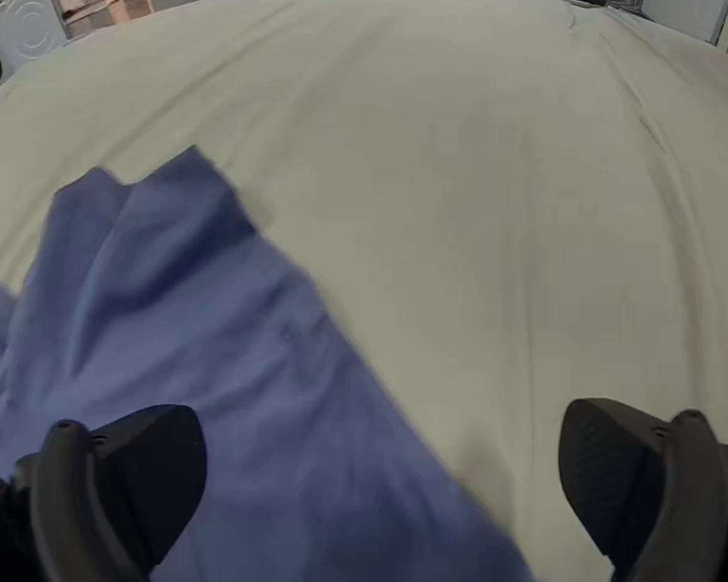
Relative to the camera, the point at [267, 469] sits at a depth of 128 millimeters.
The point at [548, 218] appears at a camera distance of 191 millimeters.
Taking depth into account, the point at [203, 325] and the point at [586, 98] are 363 millimeters apart.
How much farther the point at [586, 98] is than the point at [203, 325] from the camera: 97 millimeters.
